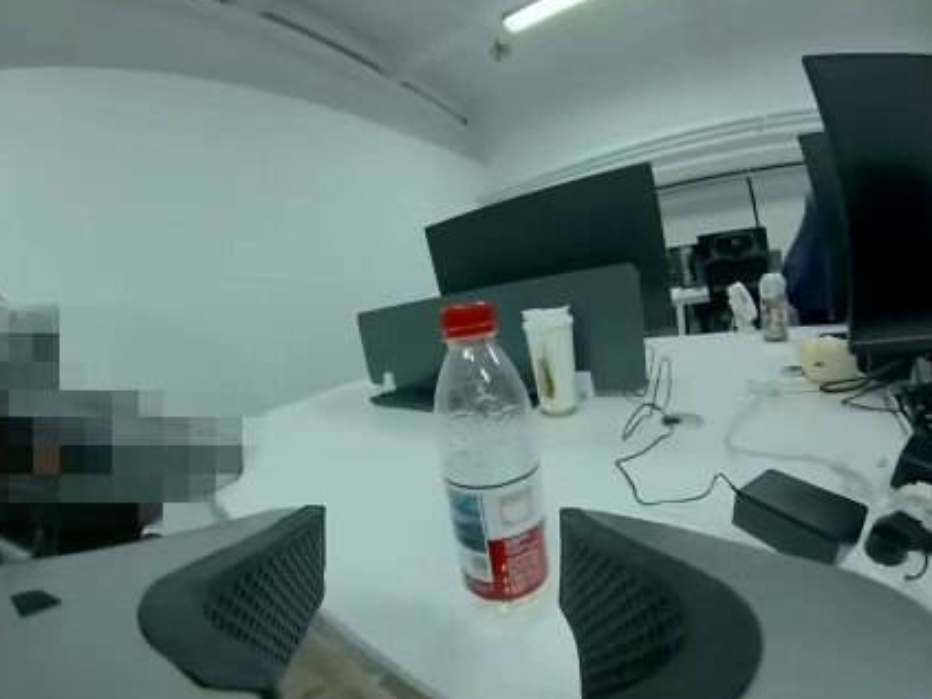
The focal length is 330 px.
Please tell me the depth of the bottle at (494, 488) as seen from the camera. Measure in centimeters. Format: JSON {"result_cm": 17.7}
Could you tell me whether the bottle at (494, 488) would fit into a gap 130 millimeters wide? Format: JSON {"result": true}
